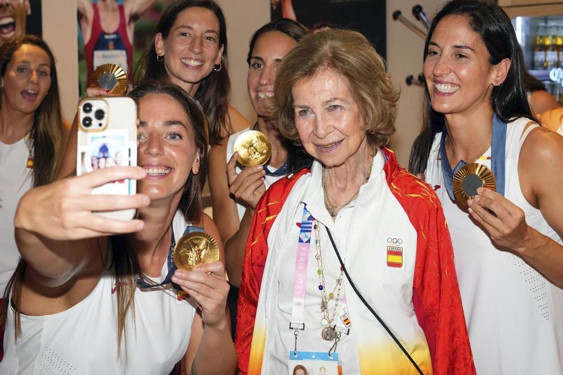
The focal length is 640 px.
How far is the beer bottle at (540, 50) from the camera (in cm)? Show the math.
Endpoints: (539, 35), (539, 69)
True span: about 32.4 cm
Span in pixels = 69 - 35 = 34 px
Depth = focal length * true span / span in pixels = 640 * 32.4 / 34 = 609.9 cm
